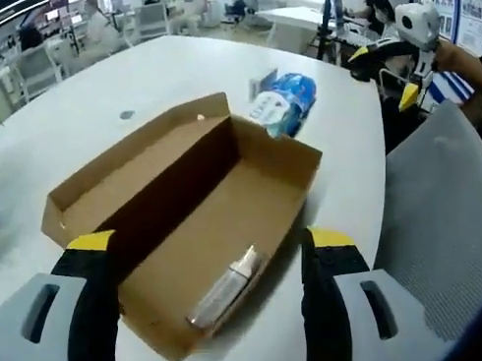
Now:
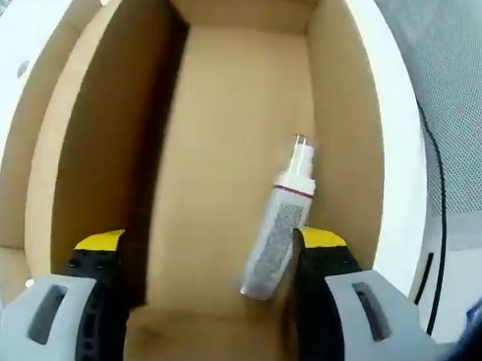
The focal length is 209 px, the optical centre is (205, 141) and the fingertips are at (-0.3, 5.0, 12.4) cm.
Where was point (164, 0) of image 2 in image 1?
[230, 139]
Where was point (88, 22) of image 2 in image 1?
[184, 121]
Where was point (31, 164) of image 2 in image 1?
[102, 180]
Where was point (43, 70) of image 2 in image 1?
[143, 135]
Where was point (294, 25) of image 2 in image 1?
[298, 181]
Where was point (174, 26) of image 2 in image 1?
[231, 154]
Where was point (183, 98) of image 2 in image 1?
[214, 197]
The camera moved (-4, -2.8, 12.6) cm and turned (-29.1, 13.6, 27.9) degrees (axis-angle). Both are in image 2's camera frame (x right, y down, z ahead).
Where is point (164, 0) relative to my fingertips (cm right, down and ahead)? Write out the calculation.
Same point in image 1: (230, 139)
Lens distortion: too large to triangulate
Depth by eye ≈ 16.2 cm
Right of the camera ≈ -3.9 cm
Down from the camera ≈ -13.3 cm
From the fingertips = (right, down, depth) − fingertips = (-3.9, -13.3, 16.2) − (-0.3, 5.0, 12.4) = (-3.6, -18.3, 3.8) cm
Between the fingers? no
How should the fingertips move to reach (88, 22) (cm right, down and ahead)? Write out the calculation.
Same point in image 1: (184, 121)
Lens distortion: too large to triangulate
Depth by eye ≈ 20.1 cm
Right of the camera ≈ -14.9 cm
Down from the camera ≈ -15.1 cm
From the fingertips = (right, down, depth) − fingertips = (-14.9, -15.1, 20.1) − (-0.3, 5.0, 12.4) = (-14.6, -20.1, 7.7) cm
Between the fingers? no
